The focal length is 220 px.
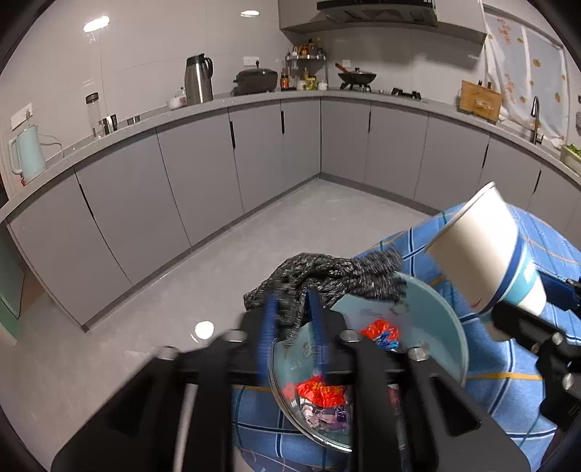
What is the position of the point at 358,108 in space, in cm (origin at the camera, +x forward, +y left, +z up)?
(133.0, -47.0, 91.7)

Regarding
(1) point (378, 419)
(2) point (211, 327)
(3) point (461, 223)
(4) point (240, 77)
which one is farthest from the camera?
(4) point (240, 77)

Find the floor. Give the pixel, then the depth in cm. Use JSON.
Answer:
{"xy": [218, 254], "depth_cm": 119.7}

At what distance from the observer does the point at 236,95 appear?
1.426 metres

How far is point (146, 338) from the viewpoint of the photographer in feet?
2.523

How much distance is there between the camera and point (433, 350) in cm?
21.8

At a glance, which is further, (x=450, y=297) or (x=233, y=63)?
(x=233, y=63)

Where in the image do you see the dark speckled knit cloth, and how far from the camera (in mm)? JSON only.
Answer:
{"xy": [327, 280], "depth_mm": 133}

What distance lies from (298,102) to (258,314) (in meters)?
1.546

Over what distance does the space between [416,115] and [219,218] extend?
1.371 metres

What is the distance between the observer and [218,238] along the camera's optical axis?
4.242 feet

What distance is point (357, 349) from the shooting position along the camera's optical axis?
0.234 feet

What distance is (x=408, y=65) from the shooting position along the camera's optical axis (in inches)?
49.90

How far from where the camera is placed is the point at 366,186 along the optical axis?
64.92 inches

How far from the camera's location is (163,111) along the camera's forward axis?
41.11 inches

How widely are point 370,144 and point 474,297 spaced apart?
157.9 centimetres

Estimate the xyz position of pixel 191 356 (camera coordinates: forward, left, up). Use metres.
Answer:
(0.071, 0.038, -0.045)

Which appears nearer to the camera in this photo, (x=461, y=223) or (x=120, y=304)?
(x=461, y=223)

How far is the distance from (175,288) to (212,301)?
23.3cm
